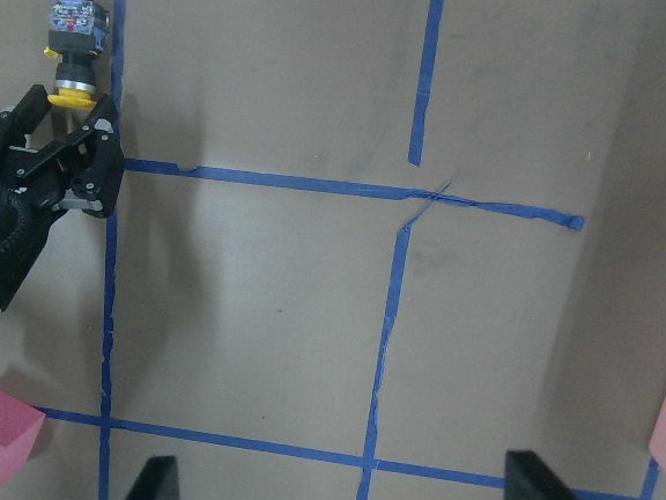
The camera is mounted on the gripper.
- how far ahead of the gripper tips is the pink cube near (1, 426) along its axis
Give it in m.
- 0.292 metres along the approach axis.
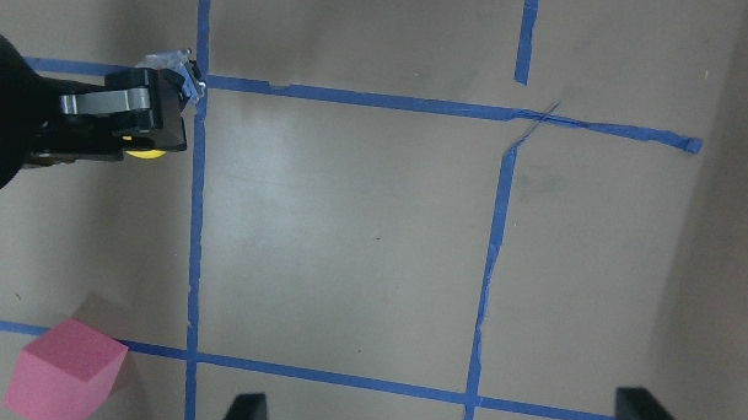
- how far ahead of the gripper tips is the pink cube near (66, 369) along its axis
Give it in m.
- 0.275 metres along the approach axis.
